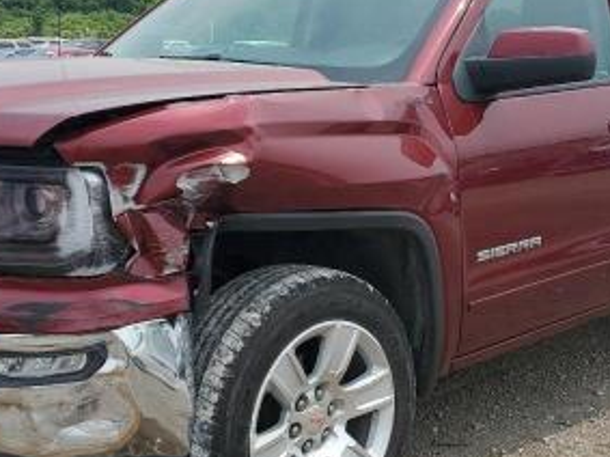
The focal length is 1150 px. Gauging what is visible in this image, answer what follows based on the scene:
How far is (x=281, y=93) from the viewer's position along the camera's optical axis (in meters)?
3.20

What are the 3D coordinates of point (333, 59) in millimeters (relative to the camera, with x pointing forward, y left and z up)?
(3791, -93, 554)

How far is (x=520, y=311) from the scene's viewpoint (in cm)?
395

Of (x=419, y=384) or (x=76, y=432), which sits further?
(x=419, y=384)

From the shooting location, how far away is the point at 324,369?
3.26 m

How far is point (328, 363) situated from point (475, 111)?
99cm

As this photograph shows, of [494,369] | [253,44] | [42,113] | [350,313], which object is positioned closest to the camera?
[42,113]

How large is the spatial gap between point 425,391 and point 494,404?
3.65 feet

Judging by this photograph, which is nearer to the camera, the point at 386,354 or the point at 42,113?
the point at 42,113

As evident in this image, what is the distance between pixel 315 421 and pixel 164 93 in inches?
39.9

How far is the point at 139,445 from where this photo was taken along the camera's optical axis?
2.86m

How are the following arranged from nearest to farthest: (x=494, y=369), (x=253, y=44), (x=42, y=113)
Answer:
1. (x=42, y=113)
2. (x=253, y=44)
3. (x=494, y=369)

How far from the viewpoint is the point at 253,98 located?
122 inches

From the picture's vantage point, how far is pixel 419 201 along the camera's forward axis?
3451mm

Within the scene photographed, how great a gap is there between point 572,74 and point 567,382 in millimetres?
1852

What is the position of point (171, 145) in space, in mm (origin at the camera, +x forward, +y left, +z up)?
(2846, 324, 202)

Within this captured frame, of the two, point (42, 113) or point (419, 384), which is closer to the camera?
point (42, 113)

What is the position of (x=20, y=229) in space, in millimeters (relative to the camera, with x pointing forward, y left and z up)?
(2780, 670, -3)

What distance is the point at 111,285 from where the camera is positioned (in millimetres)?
2797

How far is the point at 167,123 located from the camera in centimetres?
286

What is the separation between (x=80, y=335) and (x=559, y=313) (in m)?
2.03

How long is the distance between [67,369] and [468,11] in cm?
183

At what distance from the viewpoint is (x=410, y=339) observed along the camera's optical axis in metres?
3.66
